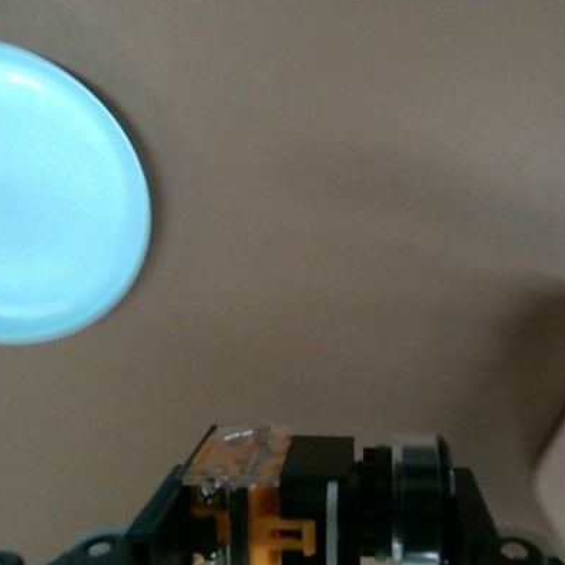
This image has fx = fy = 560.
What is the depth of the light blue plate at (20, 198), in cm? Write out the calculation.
True size ≈ 18.5 cm
Edge pixels: (20, 49), (20, 342)
Size in pixels = 342 - 49 = 293 px
Depth = focal length × true size / size in pixels = 560 × 18.5 / 293 = 35.4 cm
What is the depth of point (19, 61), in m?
0.325
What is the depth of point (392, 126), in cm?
38.4
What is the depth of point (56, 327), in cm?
37.7
